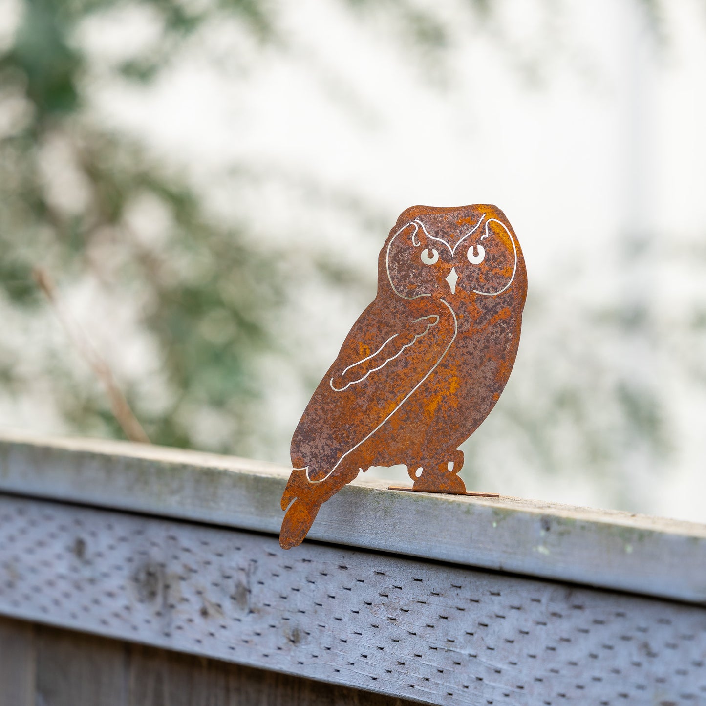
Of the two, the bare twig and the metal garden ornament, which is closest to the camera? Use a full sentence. In the comparison between the bare twig and the metal garden ornament, the closer to the camera is the metal garden ornament.
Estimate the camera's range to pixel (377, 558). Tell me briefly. The depth of pixel (377, 558) is 73.2 cm.
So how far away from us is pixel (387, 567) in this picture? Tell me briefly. The depth of pixel (387, 567) is 72.7 cm.
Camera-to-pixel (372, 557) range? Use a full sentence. In this image, the depth of pixel (372, 557) is roughly 73.4 cm.
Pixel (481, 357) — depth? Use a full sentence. From the viewpoint of this photo, pixel (481, 357) is 71.0 cm away.
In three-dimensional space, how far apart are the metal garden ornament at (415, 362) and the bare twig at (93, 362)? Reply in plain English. Straight-line distance, the metal garden ornament at (415, 362) to the bare twig at (93, 362): 39.5 cm.
